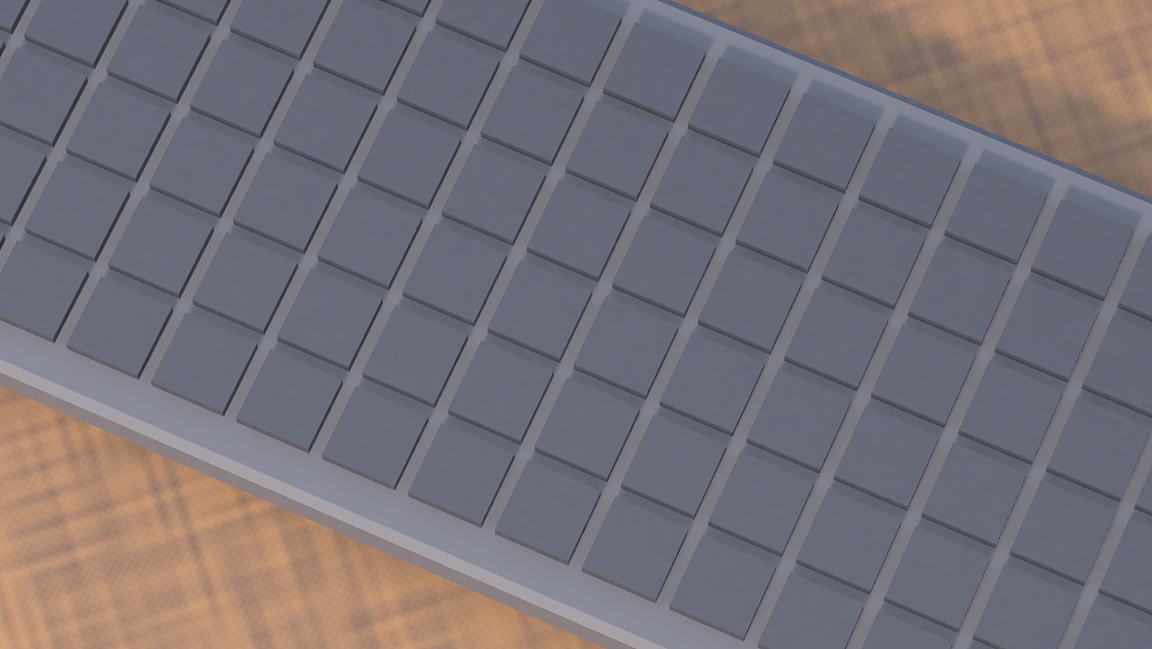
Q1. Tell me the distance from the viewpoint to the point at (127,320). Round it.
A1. I'd estimate 93 cm.

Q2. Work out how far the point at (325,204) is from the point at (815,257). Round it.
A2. Around 10 cm.

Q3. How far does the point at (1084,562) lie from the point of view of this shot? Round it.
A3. Roughly 91 cm from the viewpoint.

